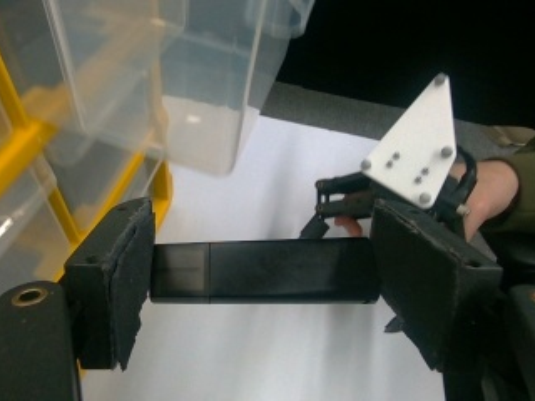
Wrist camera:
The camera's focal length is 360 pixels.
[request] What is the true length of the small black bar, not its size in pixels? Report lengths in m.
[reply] 0.054
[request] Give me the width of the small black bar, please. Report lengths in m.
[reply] 0.015
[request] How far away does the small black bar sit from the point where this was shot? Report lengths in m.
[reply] 0.089
